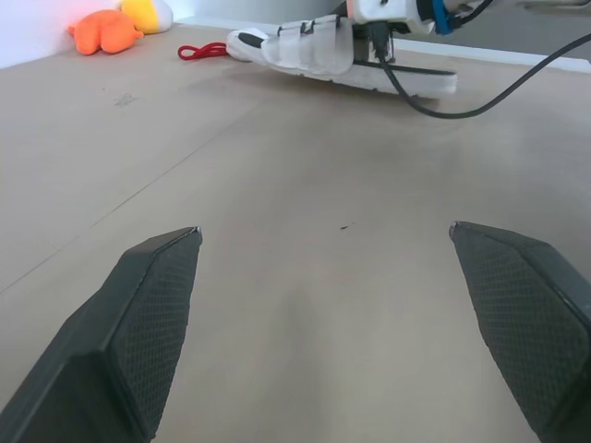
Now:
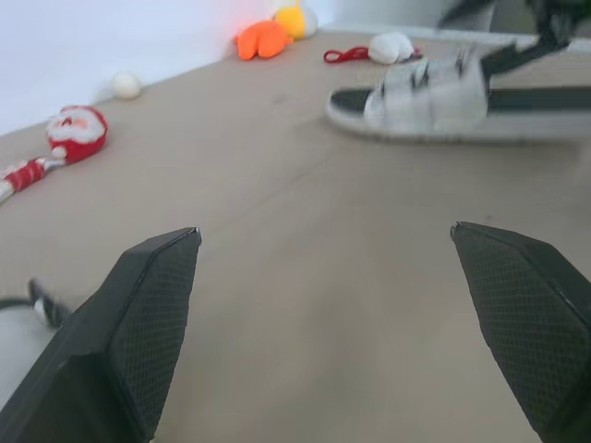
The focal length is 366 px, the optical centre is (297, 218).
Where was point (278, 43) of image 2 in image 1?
[125, 37]
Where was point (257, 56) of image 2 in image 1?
[99, 51]
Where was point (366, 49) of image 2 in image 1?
[223, 45]
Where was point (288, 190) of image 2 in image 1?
[128, 209]
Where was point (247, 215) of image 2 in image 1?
[71, 247]
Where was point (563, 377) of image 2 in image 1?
on the gripper
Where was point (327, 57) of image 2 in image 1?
[182, 53]
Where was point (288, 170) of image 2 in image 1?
[130, 184]
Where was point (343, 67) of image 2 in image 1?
[200, 64]
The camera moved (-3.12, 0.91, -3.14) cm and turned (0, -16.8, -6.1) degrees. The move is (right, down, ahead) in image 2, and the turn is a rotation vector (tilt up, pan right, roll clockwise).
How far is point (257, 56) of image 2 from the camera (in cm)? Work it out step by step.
In image 1: (99, 51)
Lens distortion: small
Without the rotation = (99, 51) rotated by (0, 16.8, 6.1) degrees = (238, 54)
Disparity in x = 238 - 257 = -19 px
Pixels from centre = 238 - 297 = -59 px
Depth = (focal length * move right - pixels from centre * move ahead) / disparity = (366 * (-3.12) - (-59) * (-3.14)) / (-19) = (-1141.92 - 185.26) / (-19) = -1327.18 / (-19) = 69.9 cm
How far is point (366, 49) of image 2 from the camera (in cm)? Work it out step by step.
In image 1: (223, 45)
Lens distortion: small
Without the rotation = (223, 45) rotated by (0, 16.8, 6.1) degrees = (350, 45)
Disparity in x = 350 - 366 = -16 px
Pixels from centre = 350 - 297 = 53 px
Depth = (focal length * move right - pixels from centre * move ahead) / disparity = (366 * (-3.12) - 53 * (-3.14)) / (-16) = (-1141.92 - (-166.42)) / (-16) = -975.5 / (-16) = 61.0 cm
